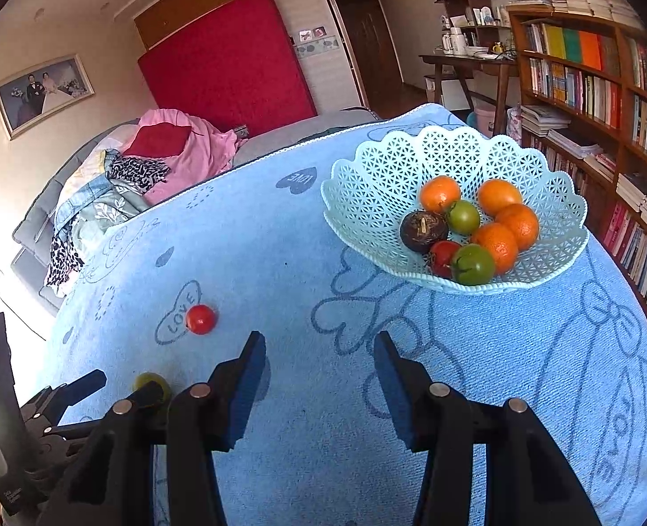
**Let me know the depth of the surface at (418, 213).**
about 0.203m

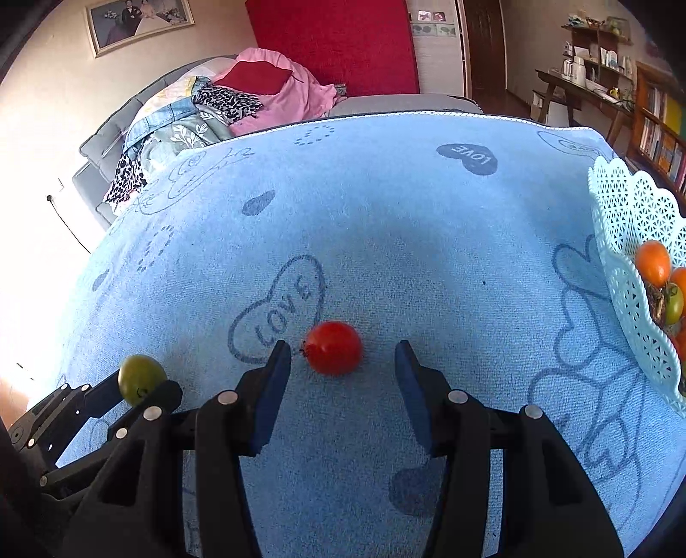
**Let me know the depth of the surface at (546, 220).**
about 0.154m

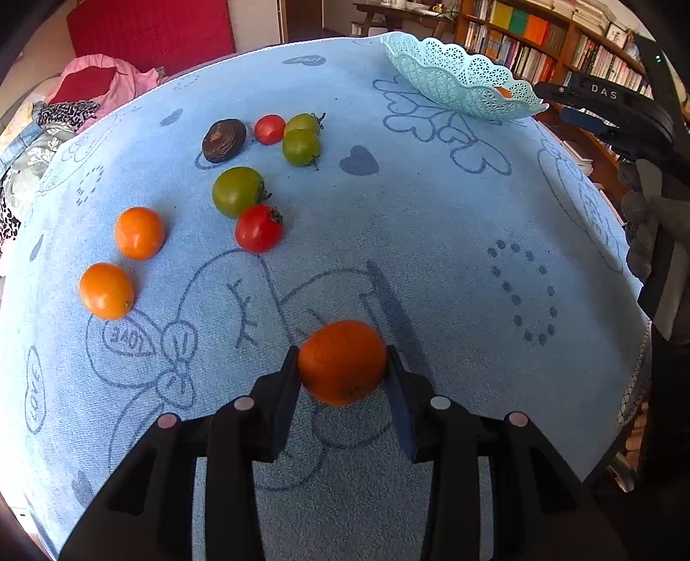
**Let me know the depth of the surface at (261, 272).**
about 0.151m

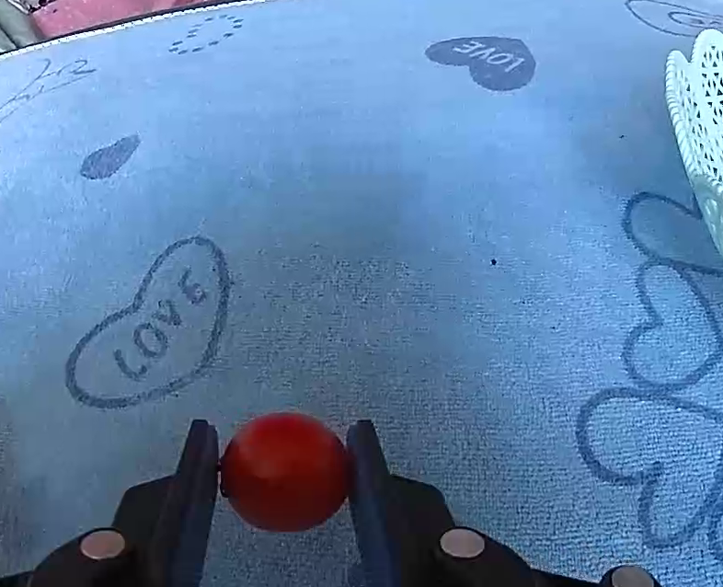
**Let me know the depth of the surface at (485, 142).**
about 0.248m

